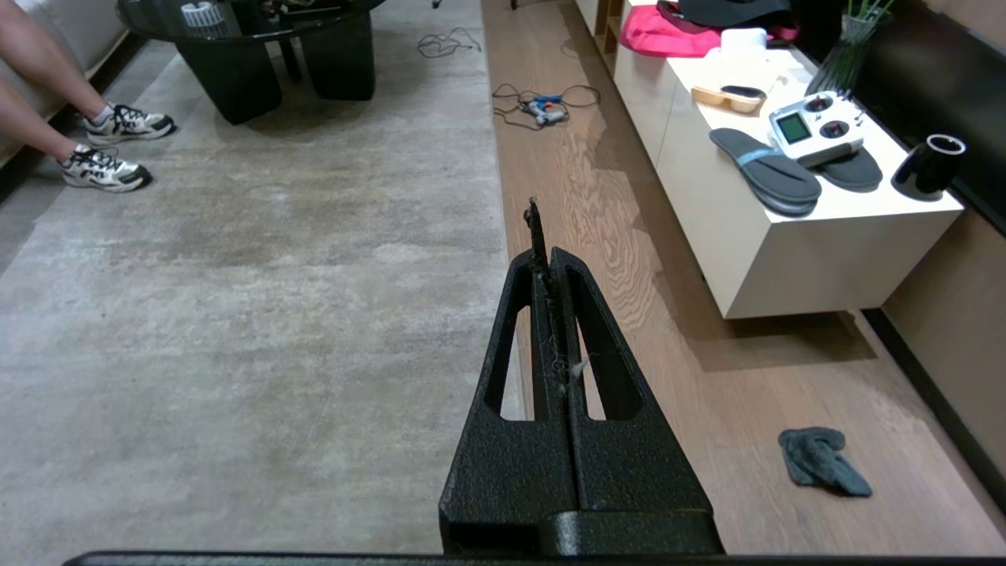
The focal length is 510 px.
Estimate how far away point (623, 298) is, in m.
1.34
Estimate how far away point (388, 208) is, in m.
1.58
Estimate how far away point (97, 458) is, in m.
1.07
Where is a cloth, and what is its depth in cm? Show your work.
Location: (821, 459)
Opposite edges: (820, 487), (833, 429)
Size in pixels = √((833 - 820)² + (487 - 429)²) = 59 px
Actual size ≈ 12.1 cm
Depth = focal length × actual size / size in pixels = 510 × 12.1 / 59 = 104.6 cm
